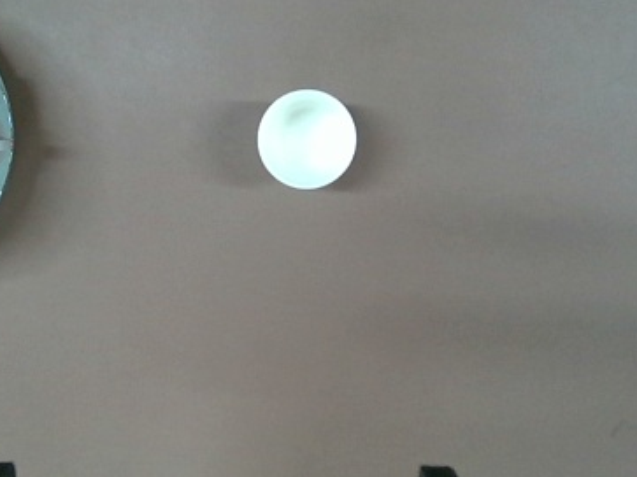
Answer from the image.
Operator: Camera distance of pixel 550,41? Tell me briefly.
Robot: The depth is 605 millimetres.
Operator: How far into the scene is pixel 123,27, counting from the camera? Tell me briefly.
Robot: About 597 millimetres from the camera.
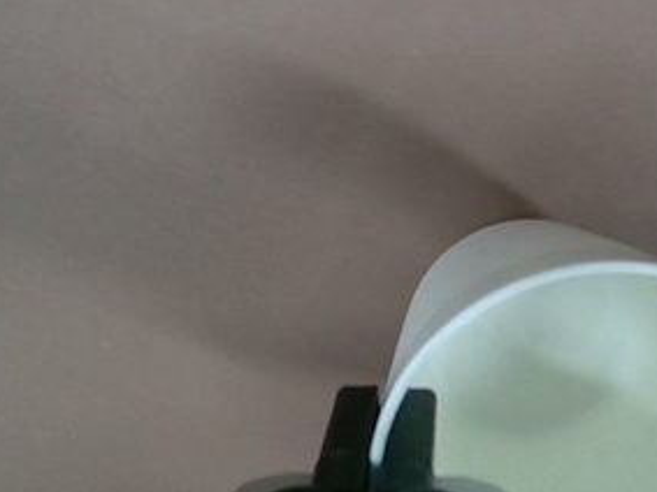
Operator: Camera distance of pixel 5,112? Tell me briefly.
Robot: The depth is 234 millimetres.
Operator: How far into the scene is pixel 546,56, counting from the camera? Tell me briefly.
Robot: About 214 millimetres from the camera.
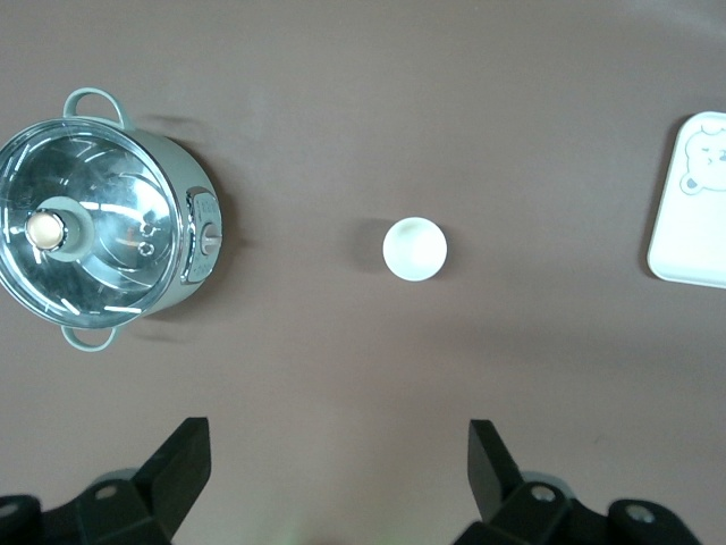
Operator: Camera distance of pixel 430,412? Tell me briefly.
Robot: The depth is 657 millimetres.
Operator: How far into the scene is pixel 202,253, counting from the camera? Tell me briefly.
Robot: About 543 millimetres from the camera.
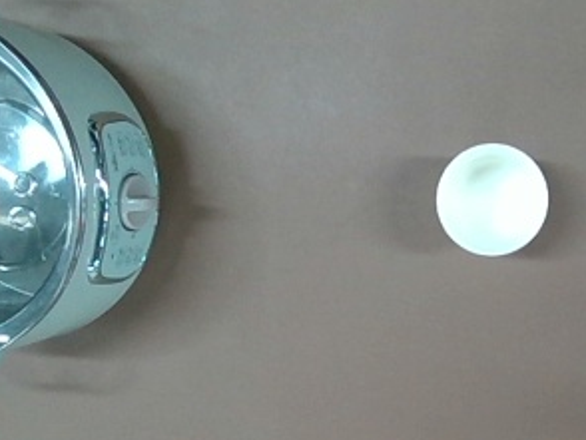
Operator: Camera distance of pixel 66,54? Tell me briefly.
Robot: The depth is 608 millimetres.
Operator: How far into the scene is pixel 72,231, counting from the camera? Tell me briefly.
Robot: About 544 millimetres from the camera.
